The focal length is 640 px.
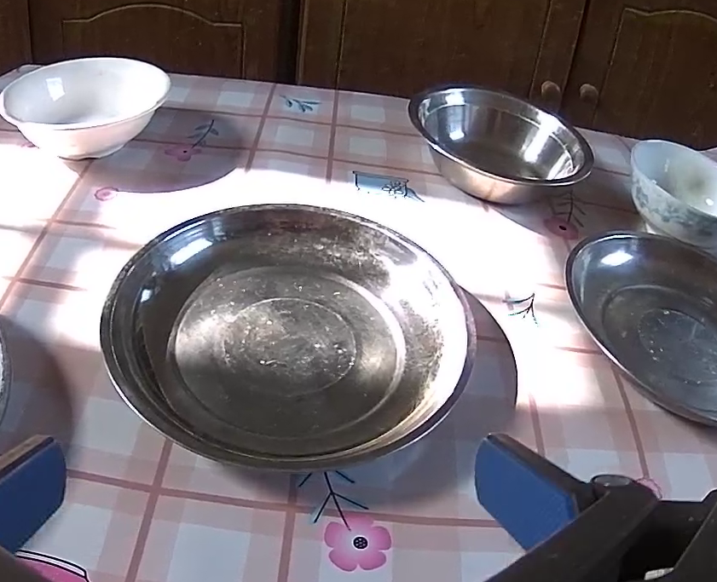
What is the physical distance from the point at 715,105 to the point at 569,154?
478 mm

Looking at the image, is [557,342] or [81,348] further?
[557,342]

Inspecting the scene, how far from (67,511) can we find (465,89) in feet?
1.658

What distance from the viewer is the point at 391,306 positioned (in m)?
0.411

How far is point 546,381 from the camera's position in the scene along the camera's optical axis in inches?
15.20

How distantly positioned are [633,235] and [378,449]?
1.029ft

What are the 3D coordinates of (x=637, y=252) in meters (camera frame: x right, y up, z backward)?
(0.231, 0.031, -0.489)

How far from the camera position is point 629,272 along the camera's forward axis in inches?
18.89

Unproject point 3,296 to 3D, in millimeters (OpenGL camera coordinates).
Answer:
(-232, -3, -372)

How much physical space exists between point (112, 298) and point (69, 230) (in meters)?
0.116

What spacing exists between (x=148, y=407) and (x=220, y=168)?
27.3 centimetres

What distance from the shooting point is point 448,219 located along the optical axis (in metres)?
0.510

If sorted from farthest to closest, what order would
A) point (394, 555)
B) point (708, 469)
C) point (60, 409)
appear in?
point (708, 469), point (60, 409), point (394, 555)

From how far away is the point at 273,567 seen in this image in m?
0.271

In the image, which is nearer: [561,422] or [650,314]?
[561,422]

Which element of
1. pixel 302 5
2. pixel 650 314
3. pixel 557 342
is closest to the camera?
pixel 557 342

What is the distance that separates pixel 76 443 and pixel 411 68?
0.689 m

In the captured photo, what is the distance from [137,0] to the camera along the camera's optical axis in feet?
2.541

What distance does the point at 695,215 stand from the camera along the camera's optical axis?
0.470m

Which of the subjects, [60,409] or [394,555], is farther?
[60,409]

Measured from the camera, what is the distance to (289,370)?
0.366 metres

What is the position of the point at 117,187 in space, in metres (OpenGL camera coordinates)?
(-0.192, 0.084, -0.480)

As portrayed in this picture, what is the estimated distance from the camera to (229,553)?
0.897ft
